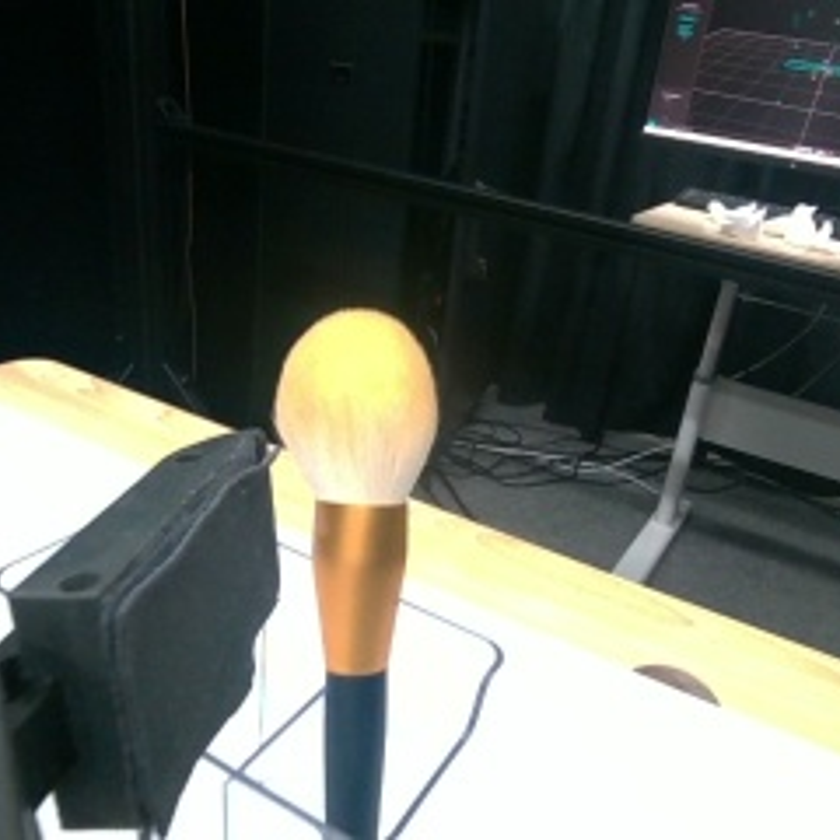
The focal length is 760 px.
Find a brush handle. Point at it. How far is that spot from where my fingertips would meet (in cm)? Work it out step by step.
Where the fingertips would meet: pixel (569, 464), depth ≈ 11.2 cm
Brush handle: pixel (355, 691), depth ≈ 20.1 cm
Ahead = object depth − fingertip depth = 20.1 − 11.2 = 8.9 cm
Right of the fingertips ≈ -5.0 cm
Down from the fingertips ≈ 6.5 cm
Straight-line distance = √(ahead² + right² + down²) = √(8.9² + (-5.0)² + 6.5²) = 12.1 cm
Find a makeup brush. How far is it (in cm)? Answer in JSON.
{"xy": [355, 400], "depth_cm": 19.2}
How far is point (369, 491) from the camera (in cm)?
19.6
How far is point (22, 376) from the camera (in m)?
0.57
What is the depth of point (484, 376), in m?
2.17
